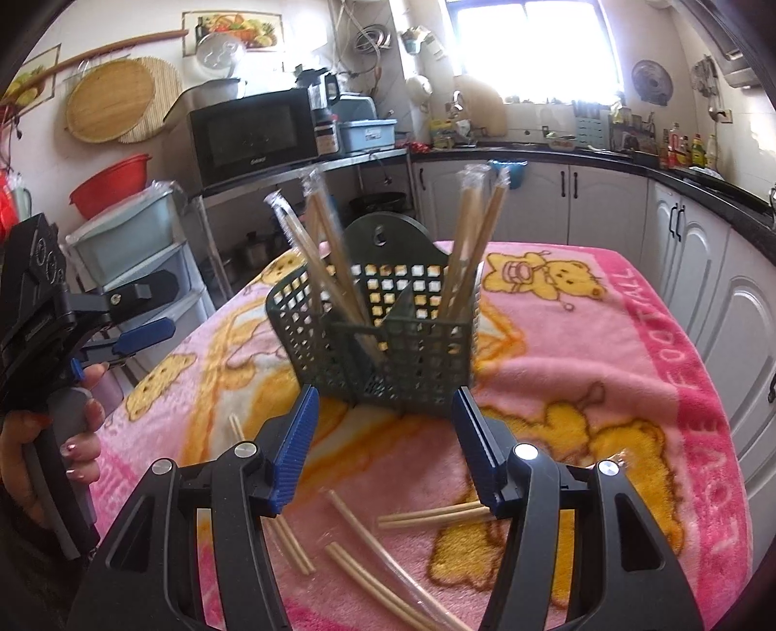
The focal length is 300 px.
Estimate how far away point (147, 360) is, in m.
0.677
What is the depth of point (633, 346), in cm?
26.7
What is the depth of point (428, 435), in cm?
24.0
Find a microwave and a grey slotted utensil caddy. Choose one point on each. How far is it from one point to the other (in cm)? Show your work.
Microwave: pixel (222, 143), depth ≈ 65.7 cm
Grey slotted utensil caddy: pixel (397, 263), depth ≈ 26.2 cm
Offset across the image ≈ 66.7 cm
Depth offset = 65.7 - 26.2 = 39.5 cm
Total distance = sqrt(offset across the image^2 + depth offset^2) = sqrt(66.7^2 + 39.5^2) = 77.5 cm
